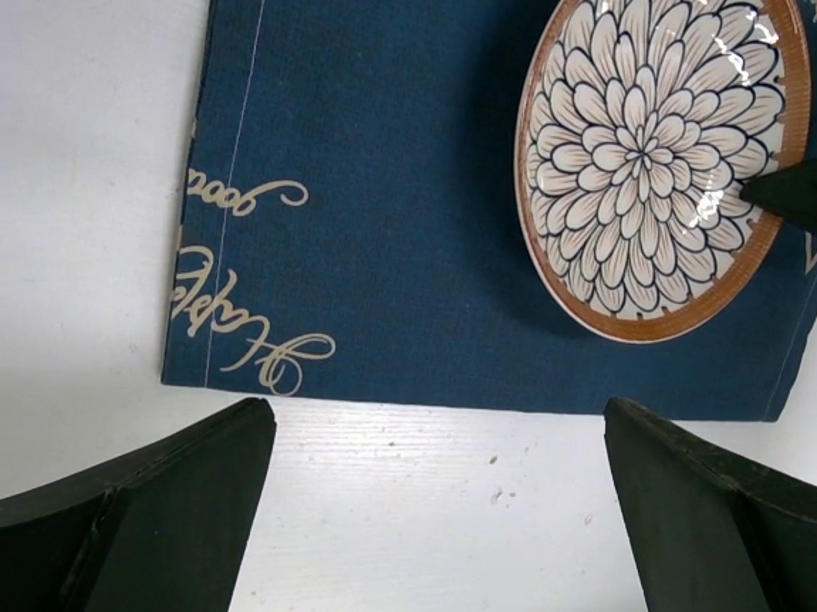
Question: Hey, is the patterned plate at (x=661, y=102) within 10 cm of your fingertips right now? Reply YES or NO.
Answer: NO

